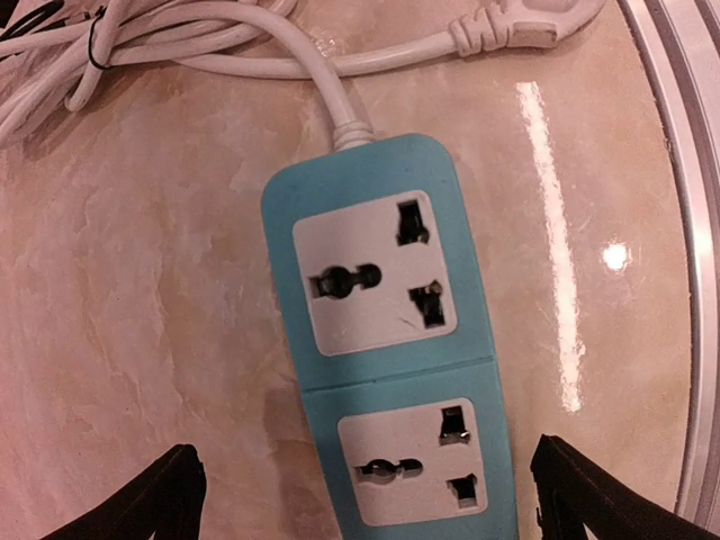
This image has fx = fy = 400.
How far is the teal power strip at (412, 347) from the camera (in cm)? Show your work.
Real size ≈ 4.7 cm
Edge pixels: (297, 373), (489, 330)
Apparent size = sqrt((489 - 297)^2 + (373 - 330)^2) = 197 px
Distance from the camera = focal length * real size / apparent size = 400 * 4.7 / 197 = 9.5 cm
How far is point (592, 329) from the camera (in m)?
0.109
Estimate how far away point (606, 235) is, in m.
0.108
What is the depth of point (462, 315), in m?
0.088
